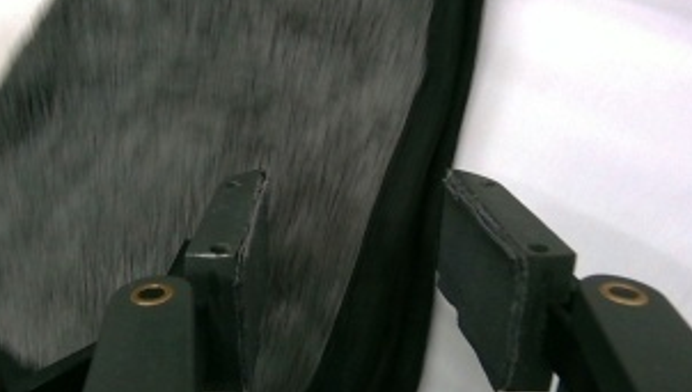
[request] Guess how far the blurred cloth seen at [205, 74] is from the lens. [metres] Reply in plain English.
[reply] The z-distance from the camera to the blurred cloth seen at [205, 74] is 0.164 m.
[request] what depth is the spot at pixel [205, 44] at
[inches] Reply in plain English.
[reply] The spot at pixel [205, 44] lies at roughly 6.6 in from the camera.
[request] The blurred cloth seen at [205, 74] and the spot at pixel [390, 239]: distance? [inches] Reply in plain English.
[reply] The segment joining the blurred cloth seen at [205, 74] and the spot at pixel [390, 239] has a length of 3.5 in.
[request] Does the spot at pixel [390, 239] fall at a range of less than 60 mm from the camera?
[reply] No
